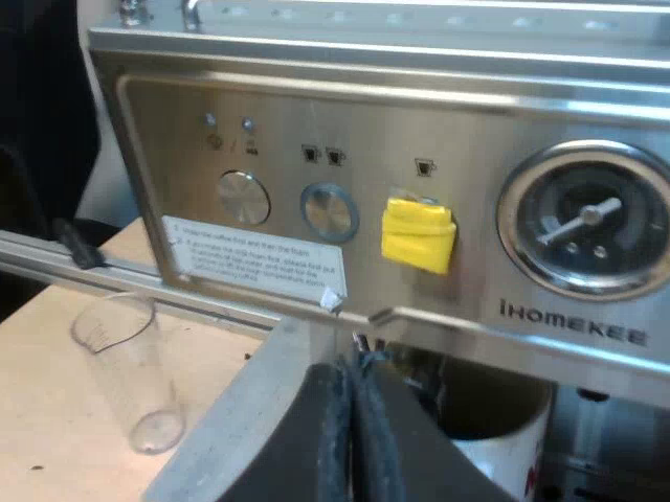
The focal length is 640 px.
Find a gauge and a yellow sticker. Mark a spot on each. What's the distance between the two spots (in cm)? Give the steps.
Gauge: at (586, 222), depth ≈ 16.7 cm
Yellow sticker: at (418, 234), depth ≈ 18.5 cm
Offset in the image plane ≈ 4.2 cm
Depth offset = 18.5 - 16.7 = 1.8 cm
Total distance = √(offset in the image plane² + depth offset²) = √(4.2² + 1.8²) = 4.6 cm
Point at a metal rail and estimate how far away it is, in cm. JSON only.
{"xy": [105, 270], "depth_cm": 65.4}
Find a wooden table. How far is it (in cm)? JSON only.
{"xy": [42, 418], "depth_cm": 51.3}
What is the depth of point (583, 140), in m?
0.16
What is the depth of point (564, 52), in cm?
15.4
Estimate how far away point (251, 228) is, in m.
0.21
